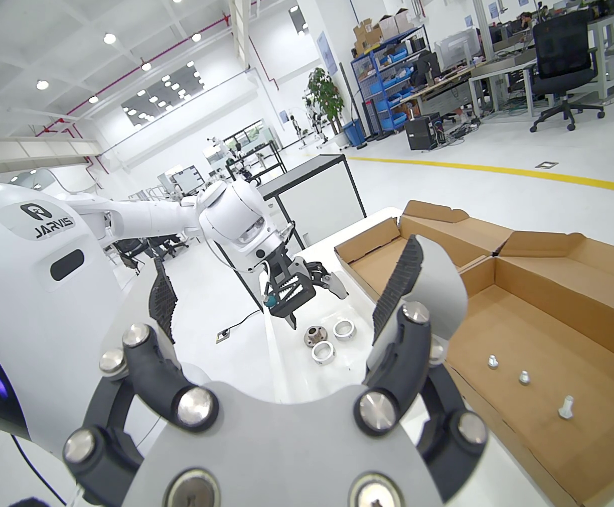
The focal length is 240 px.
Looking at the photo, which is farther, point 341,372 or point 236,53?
point 236,53

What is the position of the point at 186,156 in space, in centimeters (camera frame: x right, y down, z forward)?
(-321.8, -253.3, 604.0)

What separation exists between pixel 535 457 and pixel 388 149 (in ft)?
15.58

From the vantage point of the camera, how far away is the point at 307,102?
5748 mm

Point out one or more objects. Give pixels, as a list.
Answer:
- rings [342,329]

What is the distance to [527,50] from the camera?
8.505 feet

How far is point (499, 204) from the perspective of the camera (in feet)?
6.04

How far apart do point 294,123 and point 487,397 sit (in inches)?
266.00

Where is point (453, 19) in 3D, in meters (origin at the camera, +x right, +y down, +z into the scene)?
(2.918, -4.623, 4.418)

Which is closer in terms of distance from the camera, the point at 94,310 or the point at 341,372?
the point at 94,310

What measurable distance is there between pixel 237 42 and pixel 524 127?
249.09 inches

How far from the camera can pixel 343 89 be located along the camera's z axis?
4763 millimetres

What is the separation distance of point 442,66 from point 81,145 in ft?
25.90

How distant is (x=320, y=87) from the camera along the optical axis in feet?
15.39

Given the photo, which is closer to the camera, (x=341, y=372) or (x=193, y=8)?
(x=341, y=372)

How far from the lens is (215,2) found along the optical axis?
480.3 cm

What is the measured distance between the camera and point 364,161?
14.635ft

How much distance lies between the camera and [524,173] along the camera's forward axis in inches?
79.06
